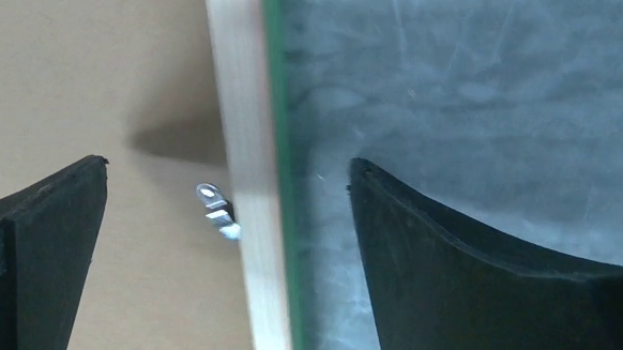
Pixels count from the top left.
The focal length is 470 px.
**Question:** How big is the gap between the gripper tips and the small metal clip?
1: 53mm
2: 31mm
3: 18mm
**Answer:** 2

